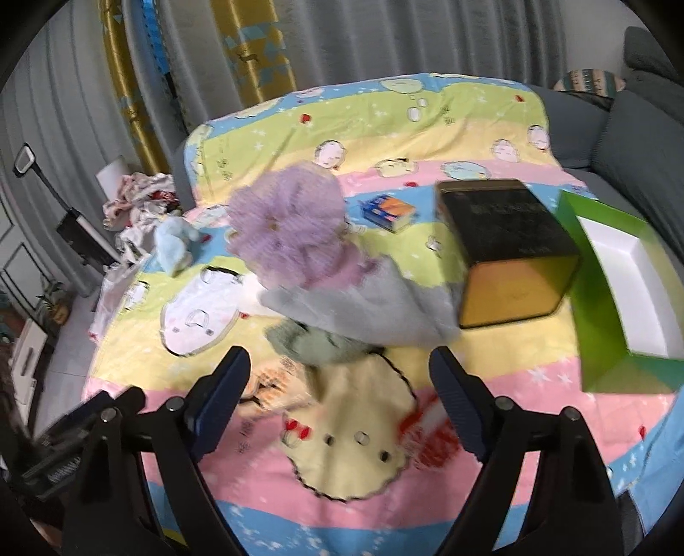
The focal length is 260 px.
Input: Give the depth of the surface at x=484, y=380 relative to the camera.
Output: 0.194 m
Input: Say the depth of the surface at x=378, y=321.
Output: 0.198 m
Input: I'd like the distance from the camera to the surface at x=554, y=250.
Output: 0.164 m
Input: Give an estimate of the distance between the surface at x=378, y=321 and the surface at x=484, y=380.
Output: 0.112 m
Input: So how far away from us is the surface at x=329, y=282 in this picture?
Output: 0.236 m
